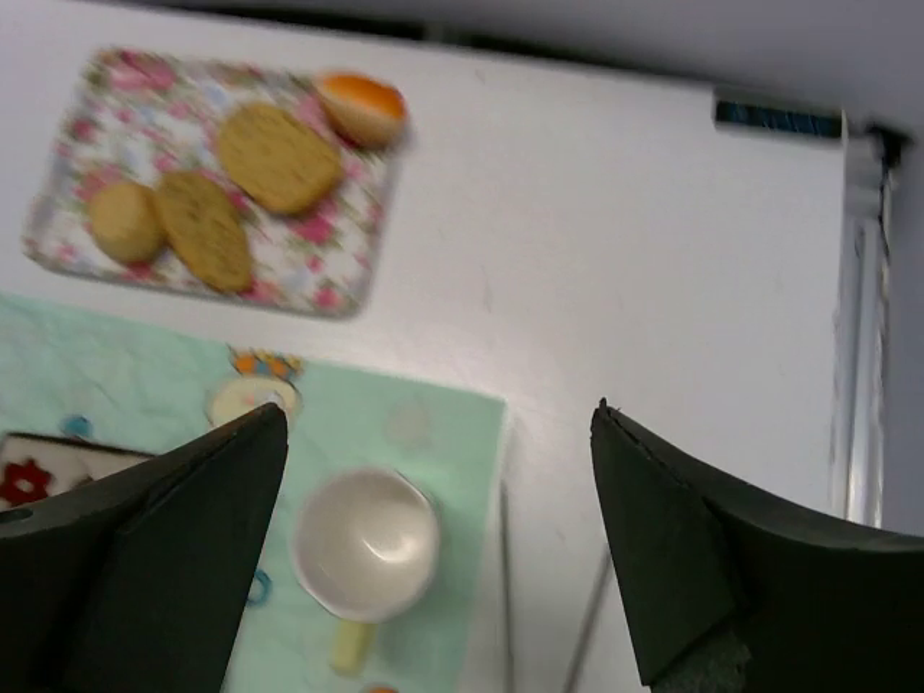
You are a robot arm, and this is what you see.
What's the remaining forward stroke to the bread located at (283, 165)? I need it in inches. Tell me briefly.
13.1 inches or so.
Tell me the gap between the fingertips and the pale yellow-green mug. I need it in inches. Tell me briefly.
7.8 inches, roughly.
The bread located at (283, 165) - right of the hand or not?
No
